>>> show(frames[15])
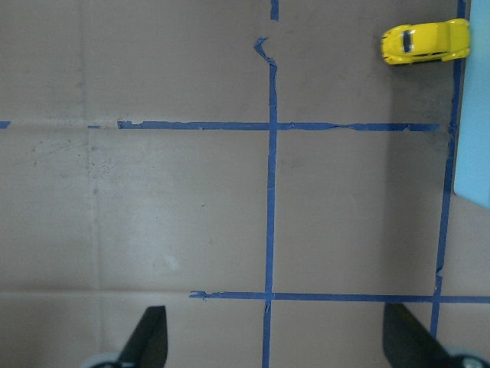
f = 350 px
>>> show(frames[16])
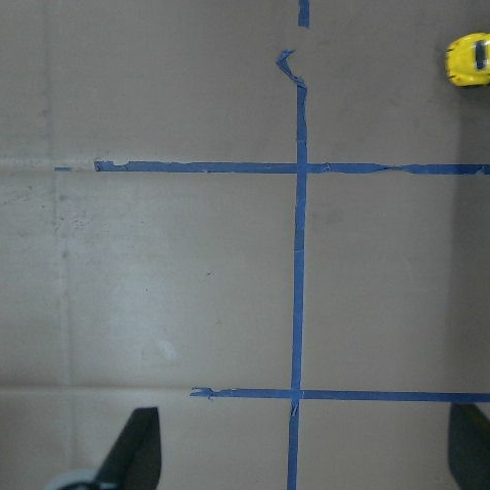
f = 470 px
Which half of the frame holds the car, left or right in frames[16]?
right
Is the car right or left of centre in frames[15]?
right
